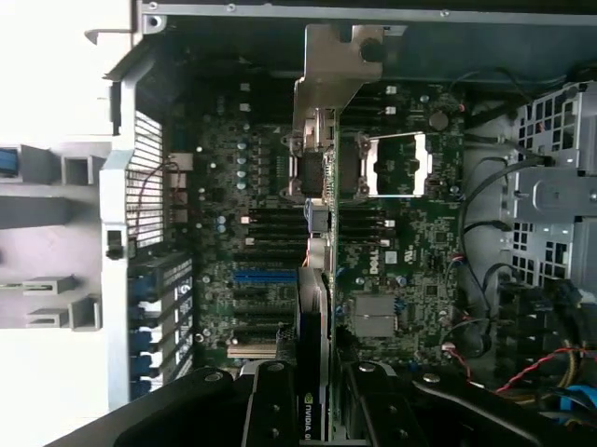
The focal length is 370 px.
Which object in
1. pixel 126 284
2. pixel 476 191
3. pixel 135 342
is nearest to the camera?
pixel 126 284

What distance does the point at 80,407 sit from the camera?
1.381 feet

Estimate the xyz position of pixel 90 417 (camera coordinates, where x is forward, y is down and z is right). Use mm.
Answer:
(422, 221, -242)

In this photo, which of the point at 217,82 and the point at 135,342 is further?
the point at 217,82

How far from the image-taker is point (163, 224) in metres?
0.35

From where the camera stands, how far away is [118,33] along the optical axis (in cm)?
23.4

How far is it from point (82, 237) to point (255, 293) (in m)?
0.20

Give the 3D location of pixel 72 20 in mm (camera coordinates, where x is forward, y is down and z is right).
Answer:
(394, -225, -245)

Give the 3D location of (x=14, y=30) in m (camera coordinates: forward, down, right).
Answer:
(0.395, -0.215, -0.308)

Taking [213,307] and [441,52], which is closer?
[441,52]

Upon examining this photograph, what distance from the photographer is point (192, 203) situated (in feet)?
1.25

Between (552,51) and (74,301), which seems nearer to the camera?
(552,51)

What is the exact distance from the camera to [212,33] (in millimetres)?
277

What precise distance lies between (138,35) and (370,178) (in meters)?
0.24

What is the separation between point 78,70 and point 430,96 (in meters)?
0.38

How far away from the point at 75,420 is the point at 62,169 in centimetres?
29.1

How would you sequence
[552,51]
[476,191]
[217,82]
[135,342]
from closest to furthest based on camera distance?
[135,342] → [552,51] → [476,191] → [217,82]

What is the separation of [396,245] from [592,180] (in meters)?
0.18

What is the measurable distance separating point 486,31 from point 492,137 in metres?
0.17

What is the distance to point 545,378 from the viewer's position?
0.33 meters

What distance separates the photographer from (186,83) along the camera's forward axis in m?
0.34

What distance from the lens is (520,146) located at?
38.7 centimetres

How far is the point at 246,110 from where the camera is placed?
36.7cm
